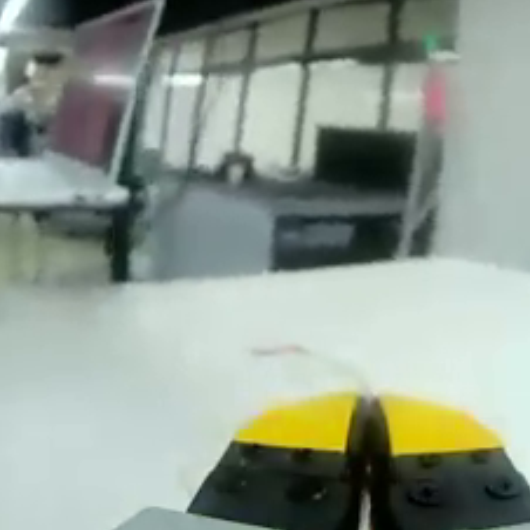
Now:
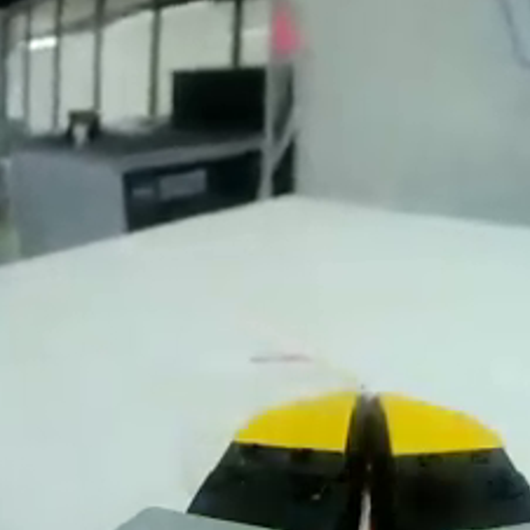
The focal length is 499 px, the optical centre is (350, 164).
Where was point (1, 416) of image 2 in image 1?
[274, 385]
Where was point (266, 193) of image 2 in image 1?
[404, 252]
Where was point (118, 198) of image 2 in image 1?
[268, 239]
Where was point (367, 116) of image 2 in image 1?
[506, 190]
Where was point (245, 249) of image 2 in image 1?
[428, 292]
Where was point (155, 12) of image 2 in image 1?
[304, 66]
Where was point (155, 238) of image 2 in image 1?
[347, 274]
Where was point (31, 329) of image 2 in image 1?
[271, 329]
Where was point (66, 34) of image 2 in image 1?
[213, 75]
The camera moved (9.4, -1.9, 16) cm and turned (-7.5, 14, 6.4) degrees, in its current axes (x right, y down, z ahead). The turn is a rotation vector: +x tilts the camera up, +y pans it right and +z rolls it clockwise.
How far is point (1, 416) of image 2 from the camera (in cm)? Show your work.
Same point in image 1: (274, 385)
Lens distortion: too large to triangulate
Depth: about 25.2 cm
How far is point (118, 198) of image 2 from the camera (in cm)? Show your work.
Same point in image 1: (268, 239)
Lens distortion: too large to triangulate
Depth: about 186.3 cm
